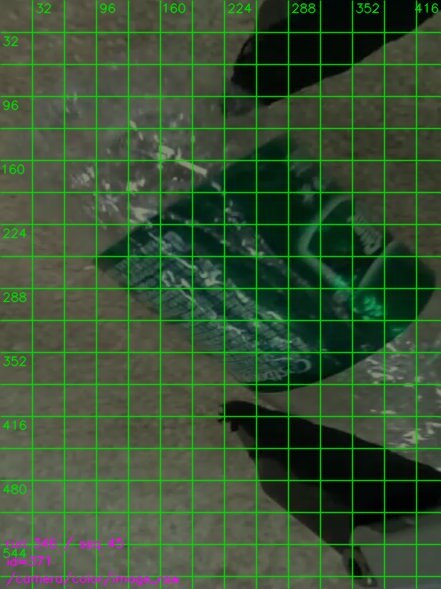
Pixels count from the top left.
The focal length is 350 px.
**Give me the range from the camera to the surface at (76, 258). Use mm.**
Estimated at 137mm.

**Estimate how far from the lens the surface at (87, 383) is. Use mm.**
Its depth is about 143mm.

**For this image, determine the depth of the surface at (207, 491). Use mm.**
Somewhere near 151mm.

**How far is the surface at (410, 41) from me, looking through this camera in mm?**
Close to 133mm.

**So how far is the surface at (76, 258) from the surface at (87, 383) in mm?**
50mm

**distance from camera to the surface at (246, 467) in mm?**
Roughly 152mm.

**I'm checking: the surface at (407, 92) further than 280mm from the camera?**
no

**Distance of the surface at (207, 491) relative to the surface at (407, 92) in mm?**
It's about 175mm.

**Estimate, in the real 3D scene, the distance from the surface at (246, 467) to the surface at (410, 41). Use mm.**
My estimate is 181mm.

